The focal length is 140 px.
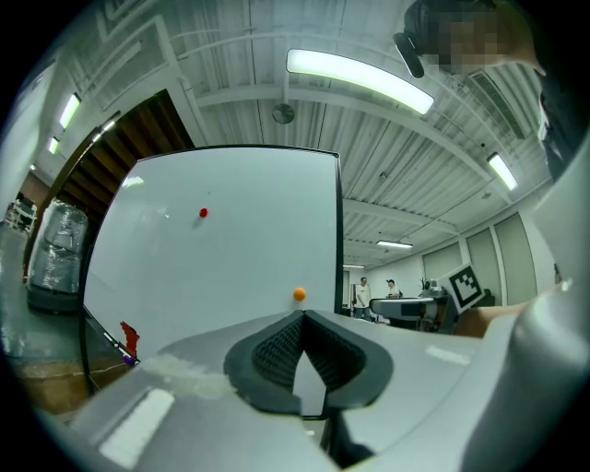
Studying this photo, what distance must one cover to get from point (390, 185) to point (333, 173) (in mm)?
2173

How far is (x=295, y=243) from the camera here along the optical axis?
35.6 cm

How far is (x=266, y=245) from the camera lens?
0.351 meters

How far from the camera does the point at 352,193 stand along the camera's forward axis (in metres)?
2.283

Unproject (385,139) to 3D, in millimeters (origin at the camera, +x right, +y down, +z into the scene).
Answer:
(1068, -1184, 1308)

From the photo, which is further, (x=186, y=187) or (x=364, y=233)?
(x=364, y=233)

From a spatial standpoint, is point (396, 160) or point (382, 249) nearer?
point (396, 160)

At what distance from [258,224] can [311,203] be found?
0.540ft

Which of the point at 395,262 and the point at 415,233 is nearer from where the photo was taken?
the point at 415,233

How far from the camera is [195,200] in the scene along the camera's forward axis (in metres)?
0.387

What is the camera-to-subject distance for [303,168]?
45.2cm

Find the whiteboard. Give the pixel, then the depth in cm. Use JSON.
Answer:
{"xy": [222, 267], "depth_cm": 31.7}

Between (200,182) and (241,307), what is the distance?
1.405 ft

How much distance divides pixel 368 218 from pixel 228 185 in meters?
3.048

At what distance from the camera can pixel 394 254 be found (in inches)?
162.94

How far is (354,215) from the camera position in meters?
2.849

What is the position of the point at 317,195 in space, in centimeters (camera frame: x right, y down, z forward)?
(6.2, -12.8, 41.6)

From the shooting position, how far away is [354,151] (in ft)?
5.082
